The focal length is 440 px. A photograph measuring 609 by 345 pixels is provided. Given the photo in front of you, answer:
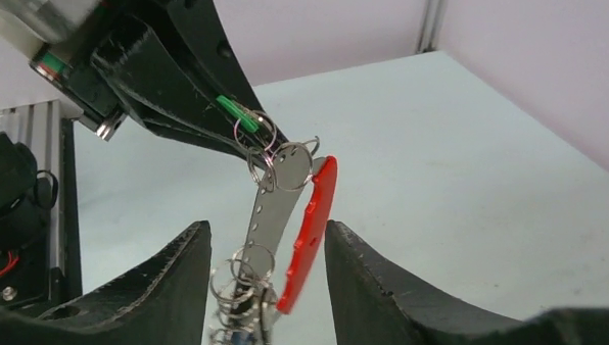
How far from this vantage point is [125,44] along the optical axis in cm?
13.9

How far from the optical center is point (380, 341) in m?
0.072

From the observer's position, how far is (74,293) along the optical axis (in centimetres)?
45.8

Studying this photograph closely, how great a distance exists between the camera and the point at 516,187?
0.610 metres

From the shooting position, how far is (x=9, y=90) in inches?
26.72

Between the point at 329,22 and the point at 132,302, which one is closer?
the point at 132,302

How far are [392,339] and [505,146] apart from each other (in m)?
0.677

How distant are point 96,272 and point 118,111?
12.92 inches

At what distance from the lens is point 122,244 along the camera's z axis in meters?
0.505

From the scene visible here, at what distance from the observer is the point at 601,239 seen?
0.549 meters

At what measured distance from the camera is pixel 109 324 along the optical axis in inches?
2.41

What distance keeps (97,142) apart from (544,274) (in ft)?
2.022

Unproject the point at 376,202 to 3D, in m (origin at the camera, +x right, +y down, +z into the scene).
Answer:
(0.092, 0.039, 0.578)

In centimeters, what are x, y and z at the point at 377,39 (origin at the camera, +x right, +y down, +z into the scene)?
(14.5, -26.9, 90.4)

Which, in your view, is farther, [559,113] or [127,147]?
[559,113]

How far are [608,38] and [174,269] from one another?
697 mm

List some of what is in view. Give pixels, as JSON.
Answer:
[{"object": "keyring", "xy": [306, 229]}, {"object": "long grey tag", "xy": [272, 213]}]

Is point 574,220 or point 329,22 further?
point 329,22
